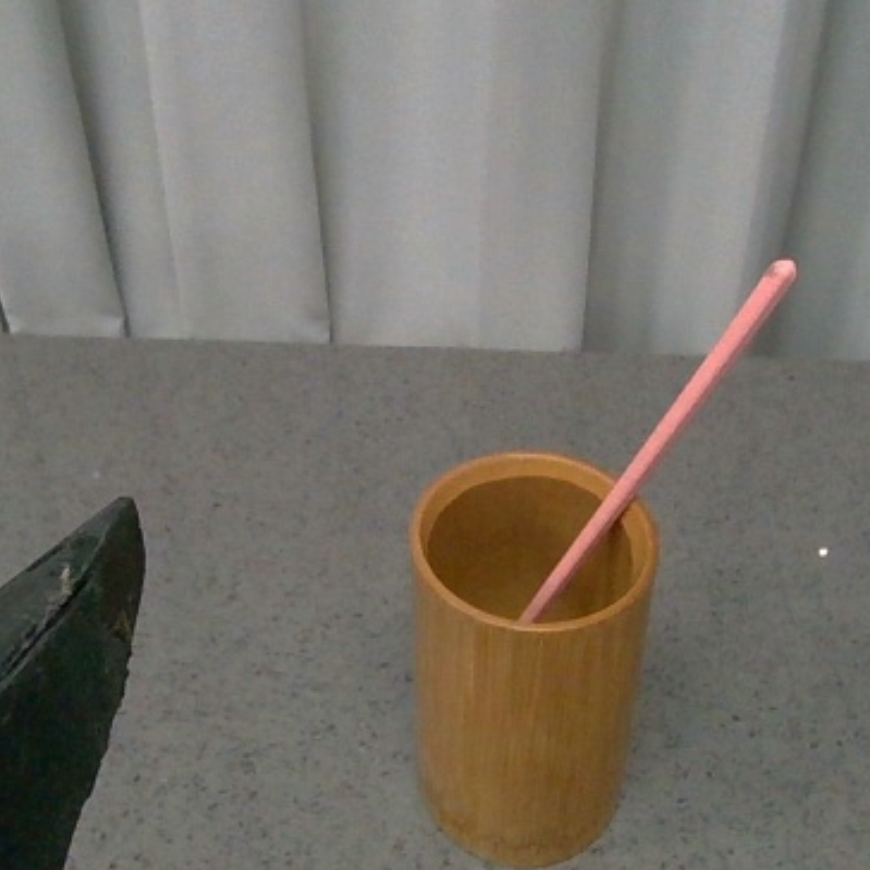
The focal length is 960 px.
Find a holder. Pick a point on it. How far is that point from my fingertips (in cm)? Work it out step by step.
Where the fingertips would meet: at (510, 524), depth ≈ 10.0 cm
Holder: at (529, 679), depth ≈ 28.7 cm
Ahead = object depth - fingertip depth = 28.7 - 10.0 = 18.7 cm
Right of the fingertips ≈ 2.0 cm
Down from the fingertips ≈ 8.9 cm
Total distance = √(ahead² + right² + down²) = √(18.7² + 2.0² + 8.9²) = 20.8 cm
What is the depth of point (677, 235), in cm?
61.4
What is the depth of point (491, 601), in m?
0.36
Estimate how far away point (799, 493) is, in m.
0.51
